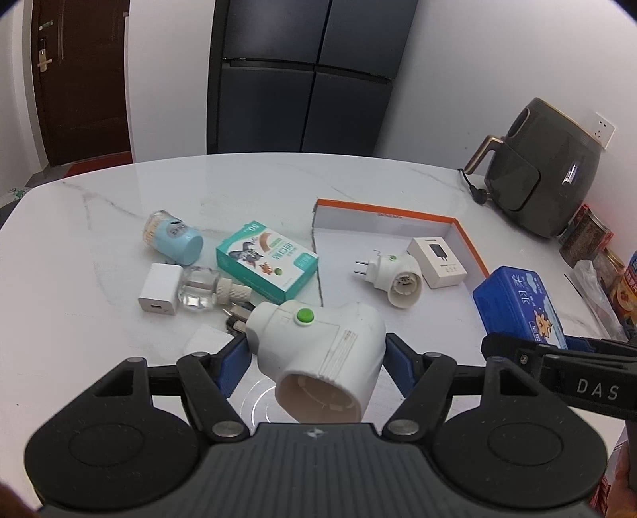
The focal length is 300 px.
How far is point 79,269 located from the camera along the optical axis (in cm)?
29.3

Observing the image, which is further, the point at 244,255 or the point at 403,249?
the point at 403,249

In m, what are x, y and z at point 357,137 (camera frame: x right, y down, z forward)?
(0.200, -0.686, 1.394)

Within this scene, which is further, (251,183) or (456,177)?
(456,177)

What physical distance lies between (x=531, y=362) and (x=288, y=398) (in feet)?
0.398

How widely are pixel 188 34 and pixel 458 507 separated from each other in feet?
4.242

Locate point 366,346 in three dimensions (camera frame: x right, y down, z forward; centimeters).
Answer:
(1.9, 2.9, 11.5)

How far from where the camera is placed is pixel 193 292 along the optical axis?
0.941ft

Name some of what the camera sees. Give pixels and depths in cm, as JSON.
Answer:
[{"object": "small white box", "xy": [438, 261], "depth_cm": 38.2}, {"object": "white cube charger", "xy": [159, 291], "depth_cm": 27.4}, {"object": "blue cap", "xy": [175, 239], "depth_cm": 30.5}, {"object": "blue box", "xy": [518, 307], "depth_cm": 14.9}, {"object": "orange-edged tray", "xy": [390, 211], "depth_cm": 41.4}, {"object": "white table", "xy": [80, 359], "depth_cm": 22.3}]

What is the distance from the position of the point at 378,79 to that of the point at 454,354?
53.34 inches

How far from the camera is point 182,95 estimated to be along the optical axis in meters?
0.951

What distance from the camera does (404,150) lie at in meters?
1.331

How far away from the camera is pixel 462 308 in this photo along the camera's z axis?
0.368 meters

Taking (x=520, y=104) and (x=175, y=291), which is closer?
(x=175, y=291)

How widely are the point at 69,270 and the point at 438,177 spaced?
2.465 feet

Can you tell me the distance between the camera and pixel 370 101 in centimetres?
125.3

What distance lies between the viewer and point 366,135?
1.400 m

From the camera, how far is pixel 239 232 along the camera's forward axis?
344 mm
